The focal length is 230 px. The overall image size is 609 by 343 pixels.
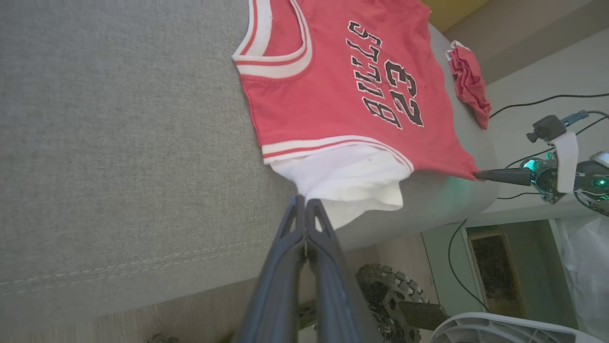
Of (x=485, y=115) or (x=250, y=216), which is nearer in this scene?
(x=250, y=216)

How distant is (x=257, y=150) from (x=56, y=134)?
0.418ft

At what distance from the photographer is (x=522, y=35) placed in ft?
2.193

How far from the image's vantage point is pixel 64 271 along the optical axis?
128mm

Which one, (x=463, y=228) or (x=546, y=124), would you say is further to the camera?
(x=463, y=228)

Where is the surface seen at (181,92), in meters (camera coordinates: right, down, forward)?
(-0.091, -0.067, 0.171)

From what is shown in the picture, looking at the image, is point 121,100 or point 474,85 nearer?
point 121,100

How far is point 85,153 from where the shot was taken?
0.447 feet

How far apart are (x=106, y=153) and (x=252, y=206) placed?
0.347 ft

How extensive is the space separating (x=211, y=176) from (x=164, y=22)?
124mm

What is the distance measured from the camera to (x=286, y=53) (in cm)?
22.9

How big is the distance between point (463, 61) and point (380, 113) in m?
0.395

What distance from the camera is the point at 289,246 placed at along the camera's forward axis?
0.075 m

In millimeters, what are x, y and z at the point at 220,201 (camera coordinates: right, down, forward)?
(-66, 15, 183)

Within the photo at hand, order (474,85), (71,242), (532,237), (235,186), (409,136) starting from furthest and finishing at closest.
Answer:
1. (532,237)
2. (474,85)
3. (409,136)
4. (235,186)
5. (71,242)

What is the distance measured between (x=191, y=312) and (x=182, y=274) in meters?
0.411

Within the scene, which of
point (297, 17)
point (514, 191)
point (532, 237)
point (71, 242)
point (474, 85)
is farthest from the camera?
point (514, 191)

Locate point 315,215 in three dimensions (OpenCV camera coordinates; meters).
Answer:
(0.004, 0.013, 0.091)

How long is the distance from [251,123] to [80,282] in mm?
158

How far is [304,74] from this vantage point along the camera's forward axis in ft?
0.766

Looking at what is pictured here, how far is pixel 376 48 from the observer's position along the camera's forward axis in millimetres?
327

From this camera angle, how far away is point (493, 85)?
92.0 centimetres

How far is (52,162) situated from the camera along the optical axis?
0.127 metres
